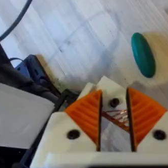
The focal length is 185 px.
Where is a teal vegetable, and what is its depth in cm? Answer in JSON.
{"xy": [142, 54], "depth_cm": 33.9}
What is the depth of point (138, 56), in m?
0.341
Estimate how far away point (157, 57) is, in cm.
36.0
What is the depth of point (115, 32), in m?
0.384
